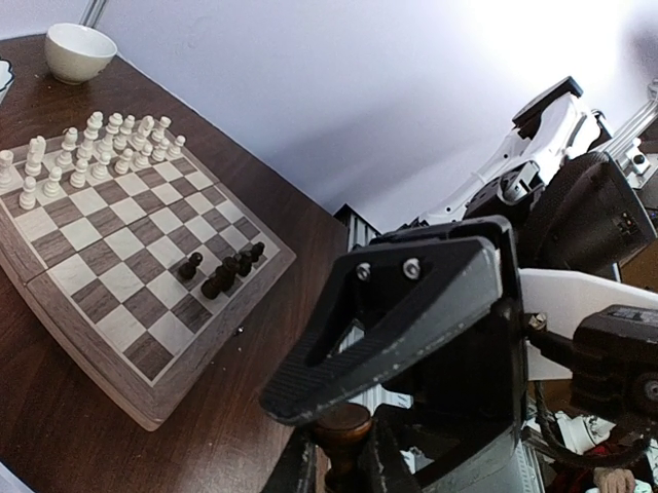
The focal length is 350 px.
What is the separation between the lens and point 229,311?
1.022 feet

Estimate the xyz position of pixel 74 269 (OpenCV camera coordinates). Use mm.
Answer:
(-207, 10, 217)

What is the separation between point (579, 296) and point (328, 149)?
604 mm

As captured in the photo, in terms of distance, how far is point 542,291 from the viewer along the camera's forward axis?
11.5 centimetres

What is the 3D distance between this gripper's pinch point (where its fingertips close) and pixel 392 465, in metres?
0.028

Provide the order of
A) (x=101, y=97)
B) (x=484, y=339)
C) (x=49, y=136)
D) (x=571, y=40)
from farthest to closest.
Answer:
1. (x=571, y=40)
2. (x=101, y=97)
3. (x=49, y=136)
4. (x=484, y=339)

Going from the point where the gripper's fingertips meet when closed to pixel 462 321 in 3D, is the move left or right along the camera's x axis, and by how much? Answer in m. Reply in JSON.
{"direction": "right", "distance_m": 0.035}

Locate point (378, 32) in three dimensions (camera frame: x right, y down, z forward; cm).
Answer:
(7.1, -40.0, 52.6)

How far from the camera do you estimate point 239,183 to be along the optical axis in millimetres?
512

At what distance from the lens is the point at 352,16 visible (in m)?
0.512

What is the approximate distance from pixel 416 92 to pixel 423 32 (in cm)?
11.7

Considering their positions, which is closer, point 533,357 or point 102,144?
point 533,357

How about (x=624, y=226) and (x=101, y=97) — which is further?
(x=101, y=97)

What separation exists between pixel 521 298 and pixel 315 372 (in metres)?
0.084

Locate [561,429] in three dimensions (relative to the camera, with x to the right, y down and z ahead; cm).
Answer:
(61.9, 48.0, 74.2)

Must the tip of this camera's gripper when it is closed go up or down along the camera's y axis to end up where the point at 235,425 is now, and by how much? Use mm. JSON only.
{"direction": "down", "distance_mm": 91}

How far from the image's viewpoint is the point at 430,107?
0.595m

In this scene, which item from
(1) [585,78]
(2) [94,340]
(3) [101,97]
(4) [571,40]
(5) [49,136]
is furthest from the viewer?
(1) [585,78]

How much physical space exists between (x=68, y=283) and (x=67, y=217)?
6.9 centimetres

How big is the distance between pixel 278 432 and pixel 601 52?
0.848 metres

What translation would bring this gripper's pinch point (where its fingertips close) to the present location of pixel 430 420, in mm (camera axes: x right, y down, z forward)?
(37, 16, 38)

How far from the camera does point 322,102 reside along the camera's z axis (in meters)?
0.604

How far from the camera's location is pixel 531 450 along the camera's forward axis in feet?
1.983

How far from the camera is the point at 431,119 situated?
60.8 cm

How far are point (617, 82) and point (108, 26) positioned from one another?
1.084m

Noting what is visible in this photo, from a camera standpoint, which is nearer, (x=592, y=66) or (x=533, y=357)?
(x=533, y=357)

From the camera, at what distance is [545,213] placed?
160mm
